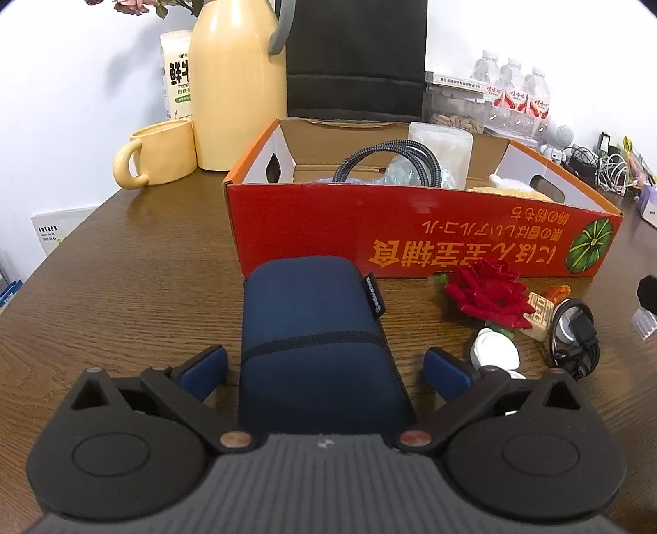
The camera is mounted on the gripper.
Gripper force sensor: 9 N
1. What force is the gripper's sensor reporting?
It reports 9 N.
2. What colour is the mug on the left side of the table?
The mug is a pale yellow.
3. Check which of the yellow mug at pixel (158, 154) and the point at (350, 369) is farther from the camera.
yellow mug at pixel (158, 154)
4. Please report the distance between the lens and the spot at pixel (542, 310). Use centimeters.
16.5
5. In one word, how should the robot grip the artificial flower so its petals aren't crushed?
Gently
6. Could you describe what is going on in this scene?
A gripper is reaching over a brown wooden table towards a soft zip-style pouch. Behind it sits an open printed box holding coiled cable and other odds and ends, with a mug and a tall jug to the left. Bottles, cables and small items fill the right side.
